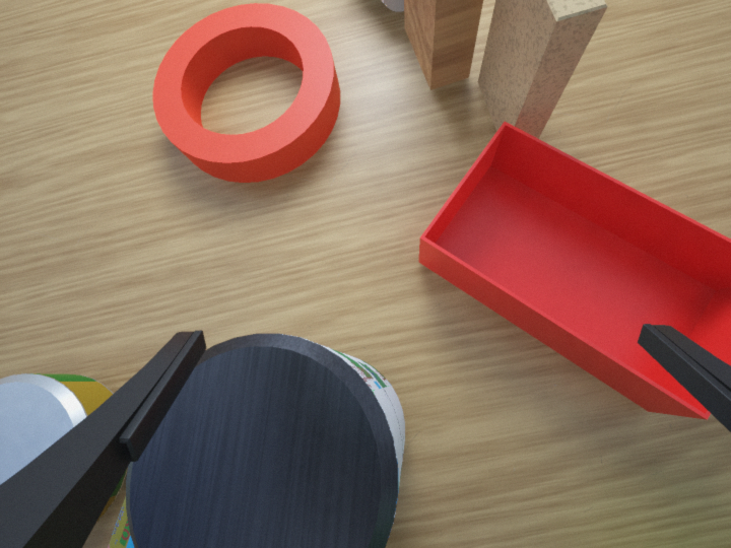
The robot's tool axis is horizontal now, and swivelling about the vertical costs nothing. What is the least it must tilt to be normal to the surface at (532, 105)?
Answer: 0°
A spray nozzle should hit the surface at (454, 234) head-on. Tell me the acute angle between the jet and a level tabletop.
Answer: 90°
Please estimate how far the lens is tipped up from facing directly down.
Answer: 16°
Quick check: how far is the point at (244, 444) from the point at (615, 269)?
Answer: 20 cm
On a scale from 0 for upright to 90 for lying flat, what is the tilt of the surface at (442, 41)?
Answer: 0°
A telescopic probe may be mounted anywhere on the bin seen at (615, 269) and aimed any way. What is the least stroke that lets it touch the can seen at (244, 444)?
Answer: 6 cm
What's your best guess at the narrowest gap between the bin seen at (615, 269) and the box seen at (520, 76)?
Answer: 1 cm
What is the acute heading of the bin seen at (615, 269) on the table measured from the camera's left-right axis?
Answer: 36°
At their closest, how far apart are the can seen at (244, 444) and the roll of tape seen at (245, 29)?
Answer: 11 cm
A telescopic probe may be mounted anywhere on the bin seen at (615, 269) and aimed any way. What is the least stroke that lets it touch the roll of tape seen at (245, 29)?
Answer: 9 cm
